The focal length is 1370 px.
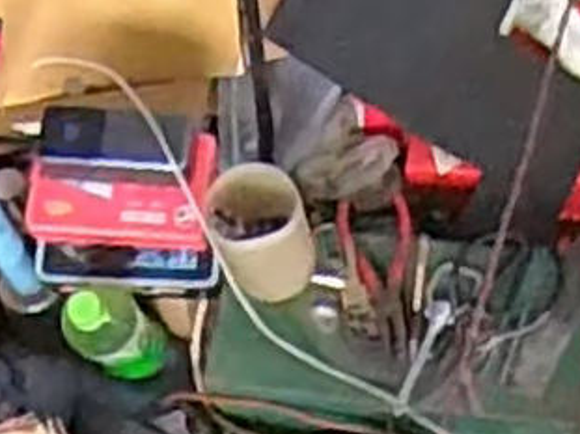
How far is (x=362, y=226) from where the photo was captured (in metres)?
1.183

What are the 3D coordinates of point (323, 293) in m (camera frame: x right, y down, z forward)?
(0.028, 0.063, 1.129)

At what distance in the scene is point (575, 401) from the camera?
1116mm

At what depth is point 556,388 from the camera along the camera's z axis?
110.6cm

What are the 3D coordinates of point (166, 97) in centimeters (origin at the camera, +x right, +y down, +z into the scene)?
(-10.7, -10.4, 121.8)

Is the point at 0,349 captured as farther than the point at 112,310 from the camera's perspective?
Yes

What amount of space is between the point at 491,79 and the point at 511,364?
26.1cm

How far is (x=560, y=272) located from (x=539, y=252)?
0.025m

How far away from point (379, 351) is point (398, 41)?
273mm

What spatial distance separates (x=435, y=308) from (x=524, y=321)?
0.073m

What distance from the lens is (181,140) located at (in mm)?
1108

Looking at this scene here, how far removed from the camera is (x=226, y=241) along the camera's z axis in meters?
1.079

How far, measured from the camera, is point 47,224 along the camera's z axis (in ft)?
3.608

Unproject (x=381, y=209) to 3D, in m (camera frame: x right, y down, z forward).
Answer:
(0.080, -0.007, 1.205)

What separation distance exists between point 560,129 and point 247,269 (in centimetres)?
30.2

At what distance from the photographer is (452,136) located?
1.194 metres

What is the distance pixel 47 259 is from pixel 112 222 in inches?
2.89

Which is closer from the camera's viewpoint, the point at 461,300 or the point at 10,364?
the point at 461,300

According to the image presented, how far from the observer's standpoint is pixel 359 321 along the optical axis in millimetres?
1119

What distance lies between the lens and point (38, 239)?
1.104 meters

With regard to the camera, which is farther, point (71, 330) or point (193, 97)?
point (193, 97)
